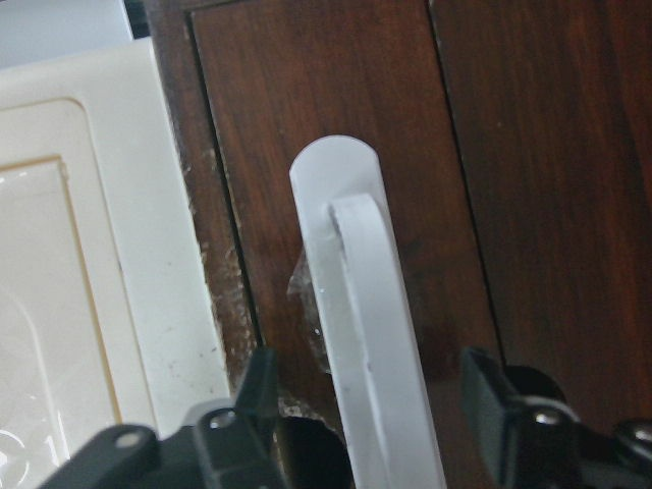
> Find the depth of the spot at <146, 44>. In centimeters, please.
16.4 cm
> What's the distance to the spot at <260, 187> from the camera position in centimeters?
16.0 cm
> Say the depth of the spot at <416, 47>. In centimeters, please.
16.3 cm
> For this image, determine the depth of the spot at <130, 419>. In centimeters, please.
16.4 cm
> How much distance separates the camera from the spot at <362, 417> in centimeters?
15.4 cm
> How far does the spot at <325, 174> lie from the point of view of this shot in centimeters?
15.6 cm
> the depth at the spot at <486, 28> in centimeters?
16.4 cm
> Could you work out the distance between the spot at <325, 174> and the spot at <146, 44> in centimeters?
7.7 cm
